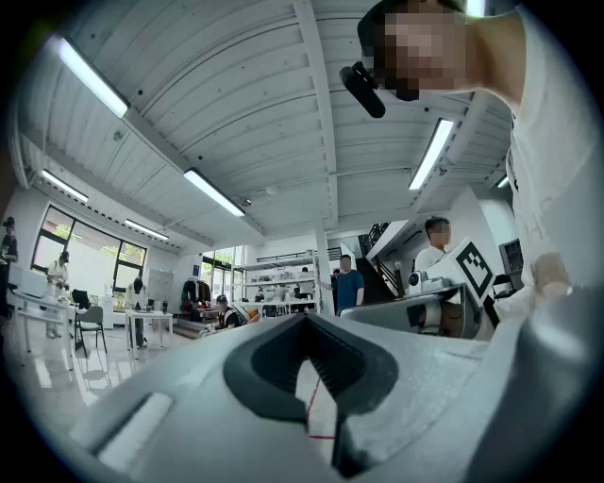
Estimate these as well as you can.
Operator: Between the surface at (201, 206) and the surface at (198, 147), which is further from where the shot was taken?
Robot: The more distant is the surface at (201, 206).
Operator: So how far away from us is the surface at (247, 190) in this picture? (in m)
Robot: Approximately 2.34 m.
Operator: distance from camera to the surface at (220, 119)? (in m)
Robot: Roughly 1.16 m.
Operator: how far is the surface at (314, 192) from the surface at (316, 158) in real life
(in m)
Robot: The distance is about 0.76 m.
Operator: Of the two, the surface at (316, 158) and the surface at (314, 192), which is closest to the camera?
Robot: The surface at (316, 158) is nearer the lens.
Operator: How far back from the lens is the surface at (198, 246)? (in m)
Robot: About 4.40 m.
Operator: Calculate the distance from the surface at (201, 206) to the surface at (198, 147). (in m)
Robot: approx 1.45 m
